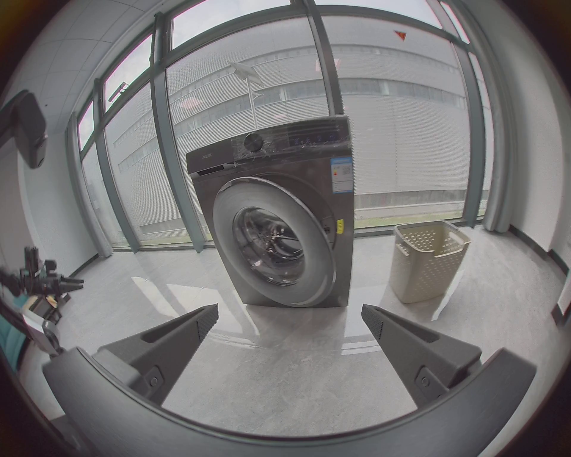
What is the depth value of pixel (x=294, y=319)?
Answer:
71.4 centimetres
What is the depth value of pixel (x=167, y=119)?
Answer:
103.6 centimetres
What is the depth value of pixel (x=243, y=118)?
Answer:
105.1 centimetres
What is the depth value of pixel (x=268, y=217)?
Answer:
57.2 centimetres
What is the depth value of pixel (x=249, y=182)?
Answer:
49.6 centimetres
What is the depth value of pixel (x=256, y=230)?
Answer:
61.0 centimetres
